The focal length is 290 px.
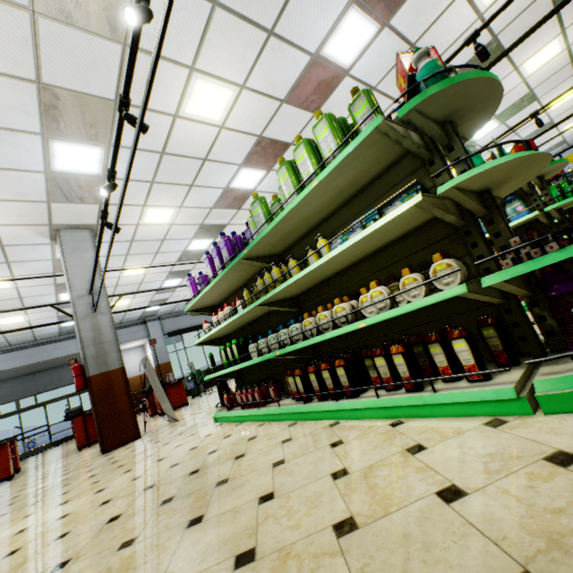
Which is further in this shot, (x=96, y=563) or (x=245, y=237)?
(x=245, y=237)

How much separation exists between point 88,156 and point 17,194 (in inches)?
63.6

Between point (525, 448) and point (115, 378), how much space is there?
695 centimetres

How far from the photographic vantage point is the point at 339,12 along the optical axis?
420 centimetres

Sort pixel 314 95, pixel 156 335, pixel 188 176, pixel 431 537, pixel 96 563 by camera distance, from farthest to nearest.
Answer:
pixel 156 335
pixel 188 176
pixel 314 95
pixel 96 563
pixel 431 537

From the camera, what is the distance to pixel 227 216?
8.73 metres

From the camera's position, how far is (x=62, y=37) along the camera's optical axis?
3.38 metres

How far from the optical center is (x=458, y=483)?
46.4 inches

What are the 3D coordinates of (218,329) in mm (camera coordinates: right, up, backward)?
(-963, -619, -4082)

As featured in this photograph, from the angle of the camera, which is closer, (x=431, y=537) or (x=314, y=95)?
(x=431, y=537)

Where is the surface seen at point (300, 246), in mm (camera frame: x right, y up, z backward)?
(167, 479, -3443)

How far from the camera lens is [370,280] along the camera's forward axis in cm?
278

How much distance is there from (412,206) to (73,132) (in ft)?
17.5

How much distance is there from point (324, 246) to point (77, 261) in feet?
21.7

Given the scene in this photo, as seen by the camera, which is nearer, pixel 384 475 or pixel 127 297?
pixel 384 475

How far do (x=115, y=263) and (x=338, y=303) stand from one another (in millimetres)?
8917

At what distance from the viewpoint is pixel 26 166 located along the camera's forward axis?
4.80 metres

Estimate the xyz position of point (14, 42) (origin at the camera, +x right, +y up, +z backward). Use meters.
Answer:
(-3.11, 2.79, -3.28)

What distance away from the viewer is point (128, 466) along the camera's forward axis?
3797 mm

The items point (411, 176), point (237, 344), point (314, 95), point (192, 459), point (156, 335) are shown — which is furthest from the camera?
point (156, 335)

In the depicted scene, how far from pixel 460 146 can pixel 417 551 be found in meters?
2.32

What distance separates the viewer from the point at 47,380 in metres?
15.6

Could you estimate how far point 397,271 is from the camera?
2.55m
